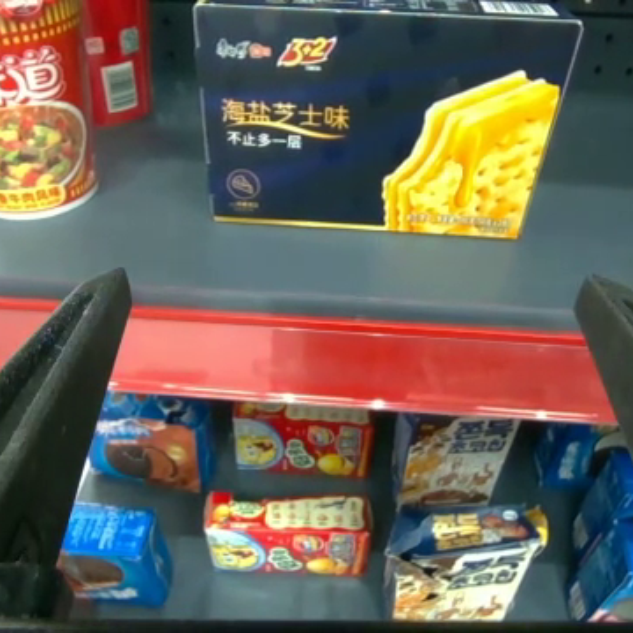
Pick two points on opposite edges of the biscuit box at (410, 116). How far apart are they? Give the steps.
Real size ≈ 15.1 cm
Endpoints: (203, 110), (554, 121)
Size in pixels = √((554 - 203)² + (121 - 110)²) = 351 px
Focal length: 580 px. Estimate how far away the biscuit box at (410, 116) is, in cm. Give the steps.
Distance from the camera = focal length × real size / size in pixels = 580 × 15.1 / 351 = 25.0 cm
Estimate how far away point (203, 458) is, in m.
0.59
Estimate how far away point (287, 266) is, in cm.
25.7
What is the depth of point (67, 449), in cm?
9.4
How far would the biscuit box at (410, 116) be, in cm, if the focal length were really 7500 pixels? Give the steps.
Distance from the camera = focal length × real size / size in pixels = 7500 × 15.1 / 351 = 322.6 cm
